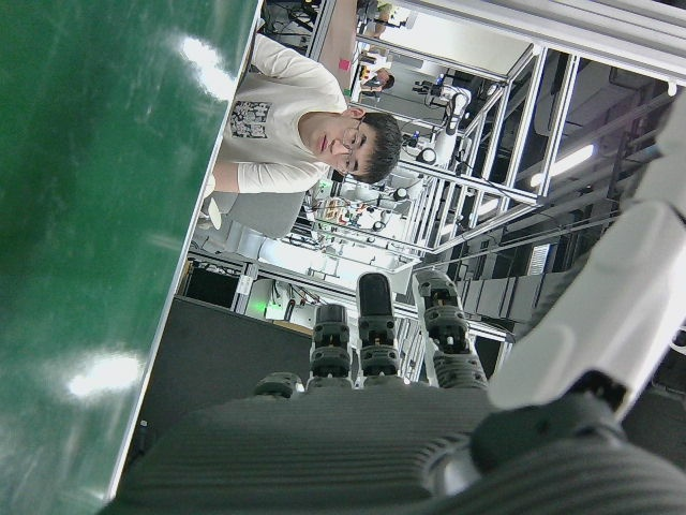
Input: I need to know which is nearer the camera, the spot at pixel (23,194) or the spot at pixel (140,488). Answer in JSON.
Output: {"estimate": "spot at pixel (140,488)"}
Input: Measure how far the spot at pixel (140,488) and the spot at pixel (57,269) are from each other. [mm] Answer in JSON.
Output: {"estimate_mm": 89}
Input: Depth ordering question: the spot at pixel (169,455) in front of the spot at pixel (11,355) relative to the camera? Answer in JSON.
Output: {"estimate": true}
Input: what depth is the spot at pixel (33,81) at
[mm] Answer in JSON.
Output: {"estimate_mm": 115}
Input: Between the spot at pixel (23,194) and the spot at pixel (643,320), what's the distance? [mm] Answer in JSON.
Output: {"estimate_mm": 138}
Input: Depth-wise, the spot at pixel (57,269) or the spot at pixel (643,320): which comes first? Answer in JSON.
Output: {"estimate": "spot at pixel (643,320)"}
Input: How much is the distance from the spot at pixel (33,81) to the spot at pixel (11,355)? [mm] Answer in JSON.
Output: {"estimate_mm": 74}
